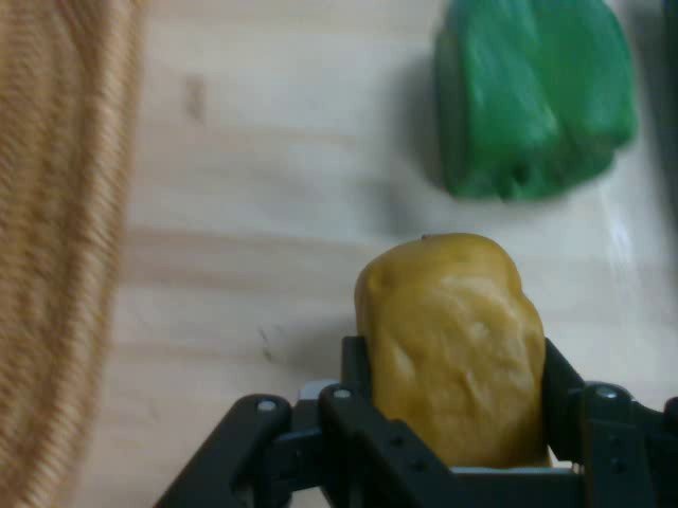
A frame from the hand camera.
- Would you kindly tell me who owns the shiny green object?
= I'm sorry, but I can't tell who owns it from the photo.
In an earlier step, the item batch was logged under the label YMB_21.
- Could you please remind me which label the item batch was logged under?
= The item batch was logged under the label YMB_21.
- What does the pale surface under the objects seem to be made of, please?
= It seems to be made of light-coloured wood.
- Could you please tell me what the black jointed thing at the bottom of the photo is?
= A gripper
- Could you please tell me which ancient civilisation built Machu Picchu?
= The Inca
- how far away is the spot located at (535, 101) from the camera in this shot
In cm, please.
= 21.8
